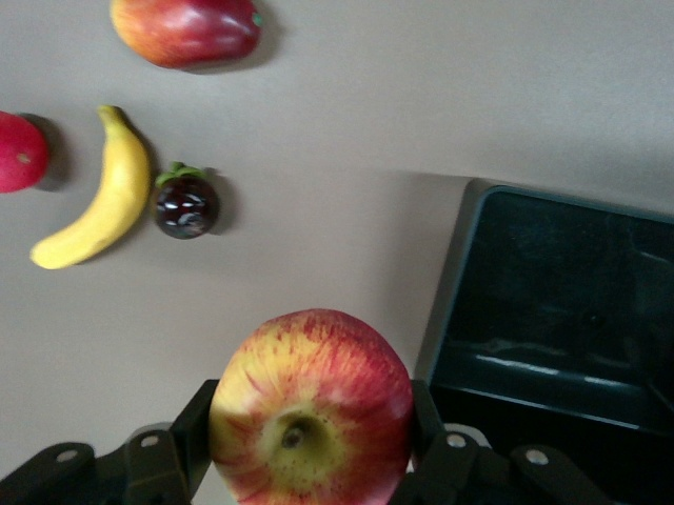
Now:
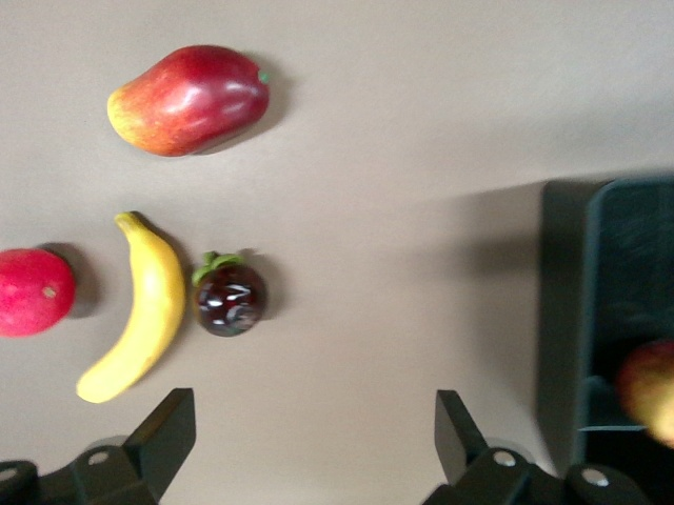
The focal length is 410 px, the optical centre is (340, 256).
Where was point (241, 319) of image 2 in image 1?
[191, 225]
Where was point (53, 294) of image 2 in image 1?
[26, 161]
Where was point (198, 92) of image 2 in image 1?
[196, 16]
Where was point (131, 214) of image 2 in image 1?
[113, 108]
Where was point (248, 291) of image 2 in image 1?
[202, 203]
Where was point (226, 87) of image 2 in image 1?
[222, 19]
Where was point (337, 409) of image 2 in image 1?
[257, 325]
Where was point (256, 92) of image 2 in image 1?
[248, 31]
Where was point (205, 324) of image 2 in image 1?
[159, 223]
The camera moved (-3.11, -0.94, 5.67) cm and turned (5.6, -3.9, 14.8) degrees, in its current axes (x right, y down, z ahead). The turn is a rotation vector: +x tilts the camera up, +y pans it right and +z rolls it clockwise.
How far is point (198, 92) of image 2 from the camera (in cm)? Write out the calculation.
Same point in image 1: (196, 16)
Lens distortion: small
Corrected for the turn = (196, 16) rotated by (-5.6, 3.9, -14.8) degrees = (185, 109)
Parallax in y = 109 − 92 = 17 px
Pixels from centre = 109 − 256 = -147 px
Depth = (focal length × move down − pixels from centre × move ahead) / parallax = (410 × (-0.94) − (-147) × 5.67) / 17 = (-385.4 − (-833.49)) / 17 = 448.09 / 17 = 26.4 cm
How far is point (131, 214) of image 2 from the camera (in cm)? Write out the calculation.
Same point in image 1: (113, 108)
Lens distortion: small
Corrected for the turn = (113, 108) rotated by (-5.6, 3.9, -14.8) degrees = (129, 211)
Parallax in y = 211 − 214 = -3 px, too small to triangulate
Depth by eye ≈ 35.6 cm
